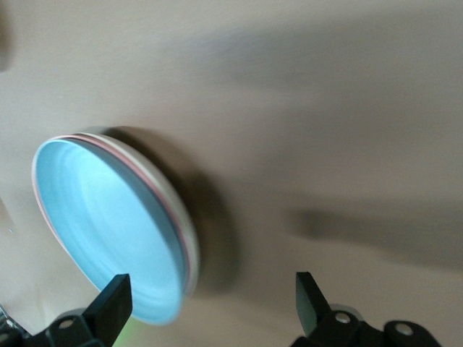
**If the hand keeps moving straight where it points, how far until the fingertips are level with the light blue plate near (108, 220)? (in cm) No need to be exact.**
14 centimetres

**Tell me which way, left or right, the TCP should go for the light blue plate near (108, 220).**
Left

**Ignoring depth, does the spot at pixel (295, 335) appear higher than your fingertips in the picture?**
No

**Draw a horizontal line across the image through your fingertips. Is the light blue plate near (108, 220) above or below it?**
Above

